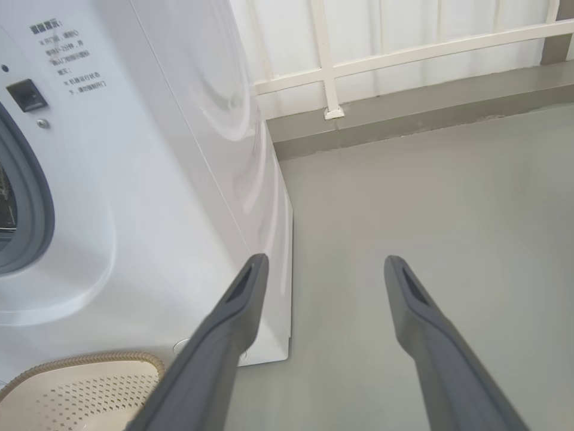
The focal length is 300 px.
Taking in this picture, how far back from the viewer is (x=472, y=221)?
595 millimetres

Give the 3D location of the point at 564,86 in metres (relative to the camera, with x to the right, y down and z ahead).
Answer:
(0.870, -0.406, 0.823)

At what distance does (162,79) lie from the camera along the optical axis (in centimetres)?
24.8

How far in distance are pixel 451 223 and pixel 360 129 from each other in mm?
482

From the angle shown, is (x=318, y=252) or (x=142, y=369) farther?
(x=318, y=252)

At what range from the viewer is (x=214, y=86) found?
14.29 inches

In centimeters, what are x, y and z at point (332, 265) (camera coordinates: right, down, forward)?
(9.5, 10.5, 61.4)

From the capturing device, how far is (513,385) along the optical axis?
0.360 metres

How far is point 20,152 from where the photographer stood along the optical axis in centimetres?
26.6

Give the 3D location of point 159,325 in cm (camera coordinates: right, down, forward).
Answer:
(-16.5, 14.4, 40.3)

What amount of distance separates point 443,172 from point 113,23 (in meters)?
0.771

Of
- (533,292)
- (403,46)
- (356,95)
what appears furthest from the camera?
(356,95)

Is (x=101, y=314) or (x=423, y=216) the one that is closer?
(x=101, y=314)

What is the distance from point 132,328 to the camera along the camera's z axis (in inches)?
16.04

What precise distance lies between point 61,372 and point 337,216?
0.581 m

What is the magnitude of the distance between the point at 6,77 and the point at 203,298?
0.866 feet

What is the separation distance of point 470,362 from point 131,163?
0.858ft

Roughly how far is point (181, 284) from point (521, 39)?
46.33 inches

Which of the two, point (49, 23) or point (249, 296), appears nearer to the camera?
point (249, 296)

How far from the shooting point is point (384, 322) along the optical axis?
0.483 meters

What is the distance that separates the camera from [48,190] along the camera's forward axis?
0.963 ft

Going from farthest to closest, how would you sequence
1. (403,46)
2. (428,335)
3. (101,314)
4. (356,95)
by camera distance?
(356,95)
(403,46)
(101,314)
(428,335)

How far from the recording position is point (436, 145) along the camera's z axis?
0.869 m
